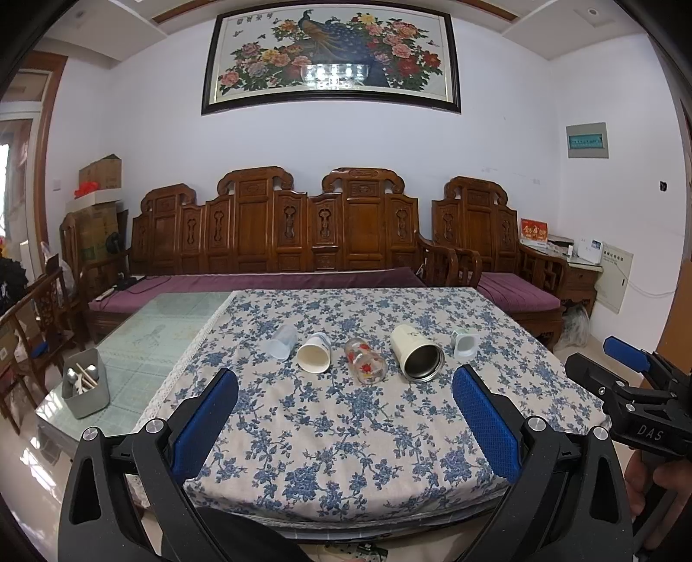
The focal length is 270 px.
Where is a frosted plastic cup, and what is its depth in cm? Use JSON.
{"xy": [284, 338], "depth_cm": 59.5}
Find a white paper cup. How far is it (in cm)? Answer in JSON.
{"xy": [313, 356], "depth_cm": 54.7}
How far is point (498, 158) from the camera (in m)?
1.539
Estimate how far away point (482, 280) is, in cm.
140.8
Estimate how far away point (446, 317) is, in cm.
80.6
